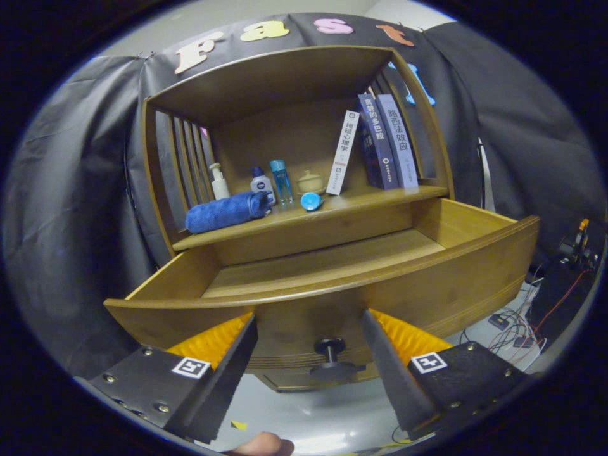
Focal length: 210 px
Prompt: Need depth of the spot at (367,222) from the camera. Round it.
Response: 43 cm.

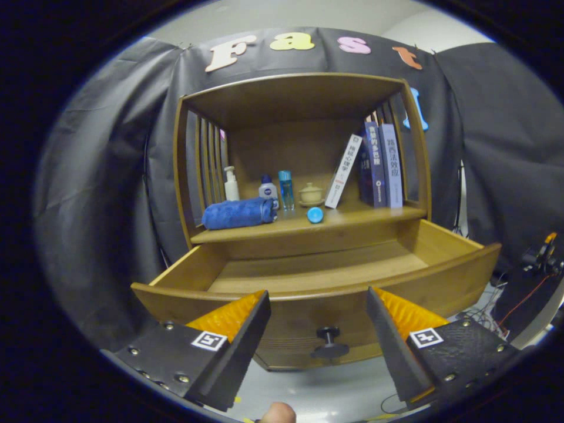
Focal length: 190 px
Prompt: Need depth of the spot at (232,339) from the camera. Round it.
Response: 8 cm.

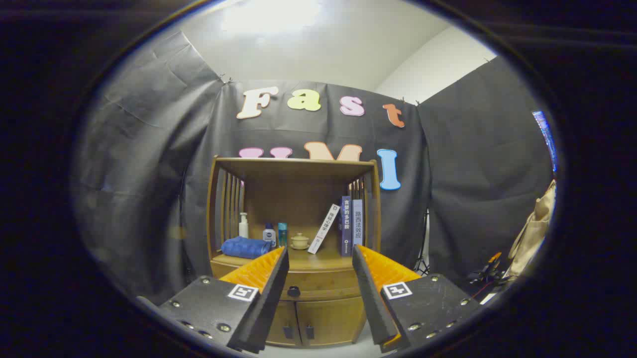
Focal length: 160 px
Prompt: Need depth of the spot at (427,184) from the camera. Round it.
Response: 107 cm.

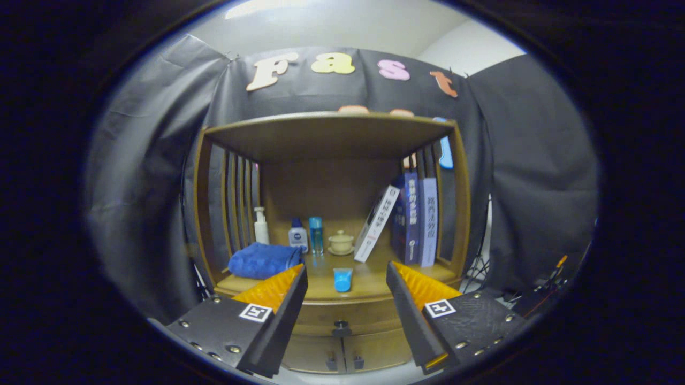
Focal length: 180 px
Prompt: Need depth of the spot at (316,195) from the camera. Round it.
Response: 61 cm.

